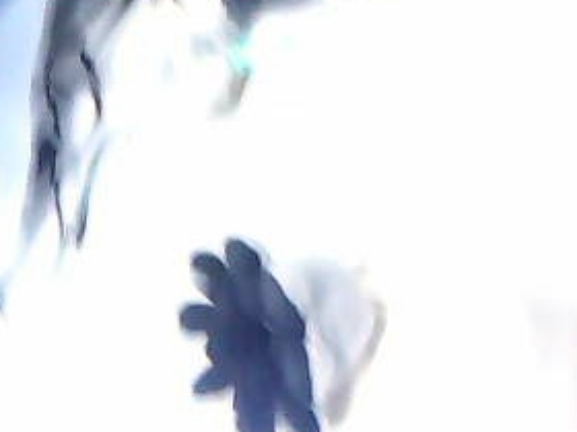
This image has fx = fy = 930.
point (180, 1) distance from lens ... 61.4 cm
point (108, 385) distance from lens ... 52.8 cm
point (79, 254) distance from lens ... 58.5 cm
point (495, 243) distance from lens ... 41.3 cm
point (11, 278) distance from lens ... 62.0 cm
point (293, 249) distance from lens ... 48.1 cm
